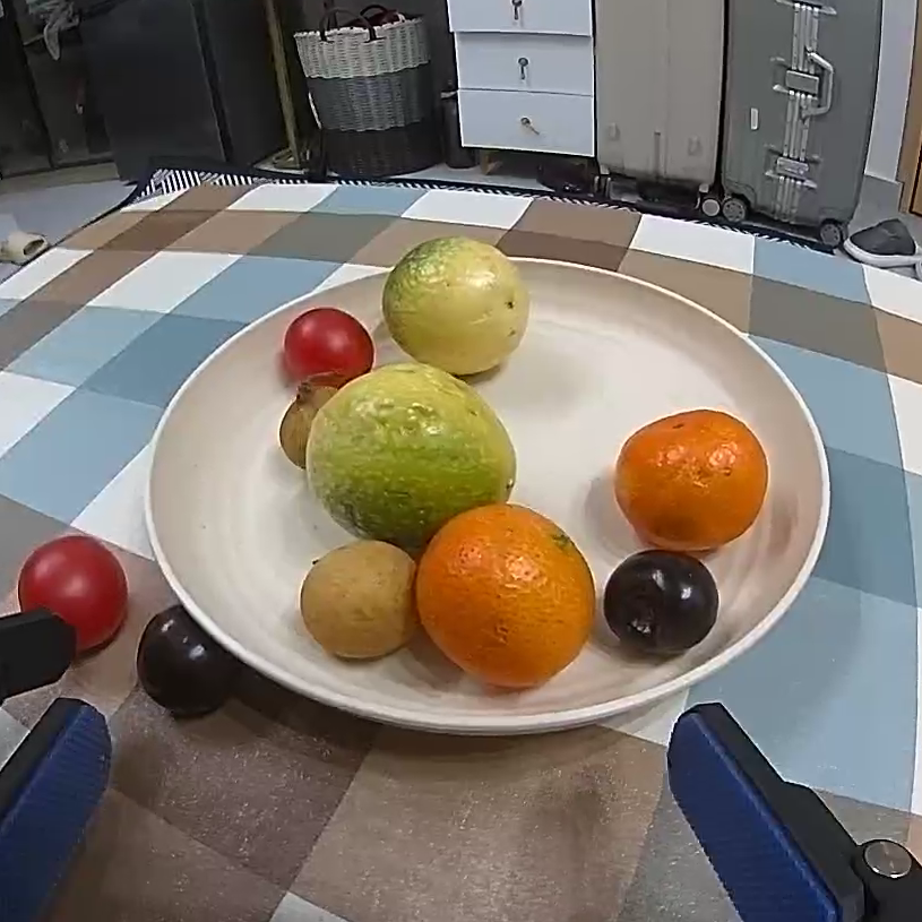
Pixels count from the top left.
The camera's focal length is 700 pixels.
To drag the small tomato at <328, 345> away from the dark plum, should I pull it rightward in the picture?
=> Yes.
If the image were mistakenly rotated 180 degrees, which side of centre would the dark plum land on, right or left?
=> Right.
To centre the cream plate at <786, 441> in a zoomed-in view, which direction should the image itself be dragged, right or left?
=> Left.
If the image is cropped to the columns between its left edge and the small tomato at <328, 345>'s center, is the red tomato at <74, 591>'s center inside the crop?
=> Yes.
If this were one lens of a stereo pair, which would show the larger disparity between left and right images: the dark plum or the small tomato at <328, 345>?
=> The dark plum.
